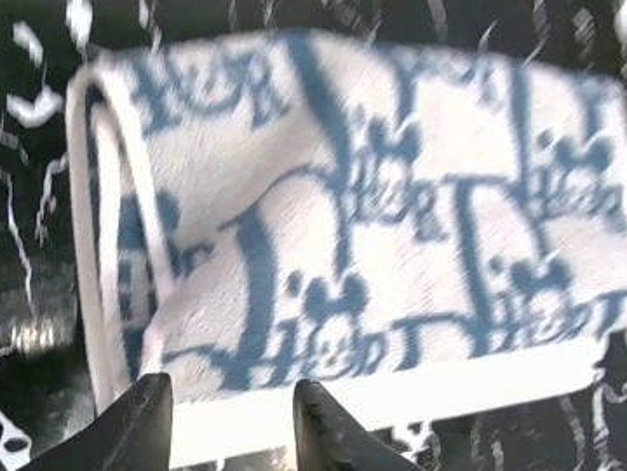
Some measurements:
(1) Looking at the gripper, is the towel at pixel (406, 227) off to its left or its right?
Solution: Confirmed: right.
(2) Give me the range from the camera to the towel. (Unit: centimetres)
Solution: Its depth is about 25.4 cm.
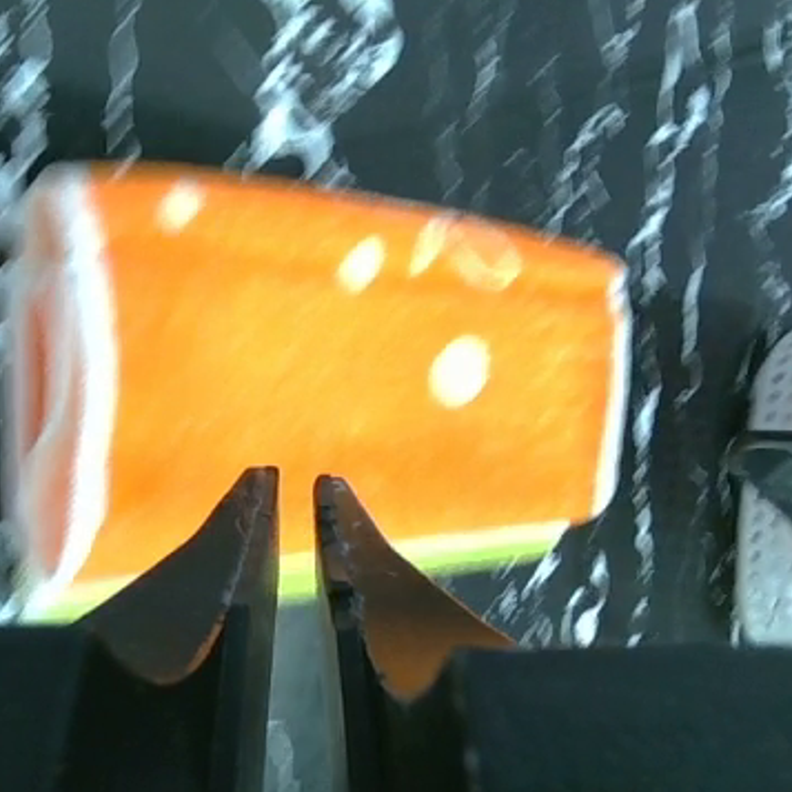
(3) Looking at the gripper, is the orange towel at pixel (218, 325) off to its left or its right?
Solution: Confirmed: left.
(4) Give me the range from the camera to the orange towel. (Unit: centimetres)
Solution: Its depth is about 25.4 cm.
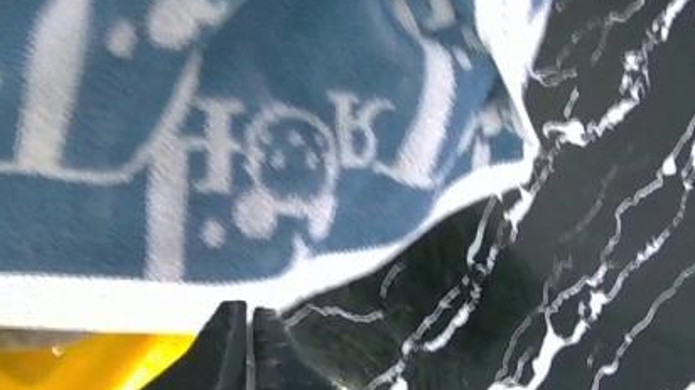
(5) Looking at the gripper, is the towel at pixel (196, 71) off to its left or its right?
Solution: Confirmed: left.
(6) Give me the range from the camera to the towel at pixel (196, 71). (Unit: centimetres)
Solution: Its depth is about 16.2 cm.
